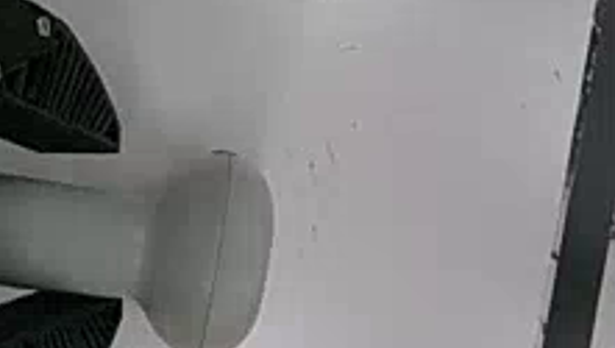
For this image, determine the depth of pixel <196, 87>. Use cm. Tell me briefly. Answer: It's 24.7 cm away.
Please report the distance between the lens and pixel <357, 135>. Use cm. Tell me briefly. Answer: 30.1 cm.
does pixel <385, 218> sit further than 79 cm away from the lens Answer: Nope.
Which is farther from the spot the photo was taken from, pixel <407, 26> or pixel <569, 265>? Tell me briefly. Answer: The more distant is pixel <569, 265>.
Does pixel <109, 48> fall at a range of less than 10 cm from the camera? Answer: Nope.
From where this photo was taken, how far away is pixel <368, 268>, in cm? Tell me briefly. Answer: Its depth is about 30.9 cm.
